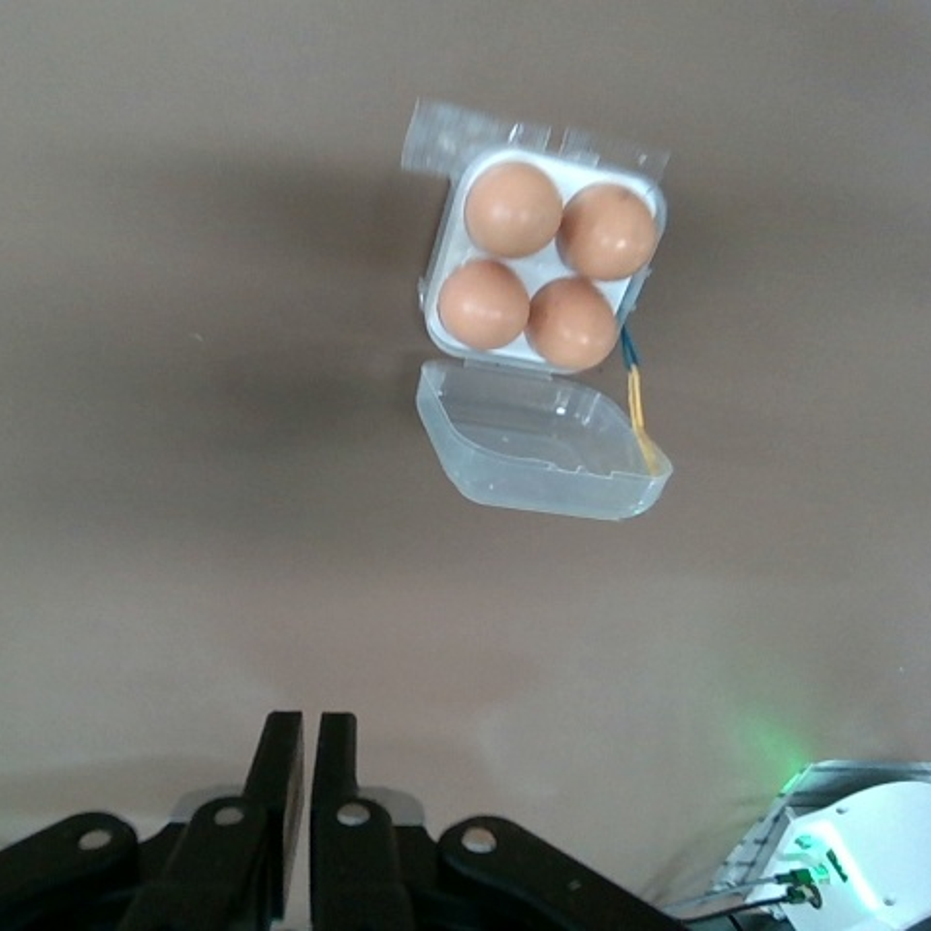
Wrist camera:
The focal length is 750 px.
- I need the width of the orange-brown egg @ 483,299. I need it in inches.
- 1.6 in
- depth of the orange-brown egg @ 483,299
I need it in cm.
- 35.2 cm
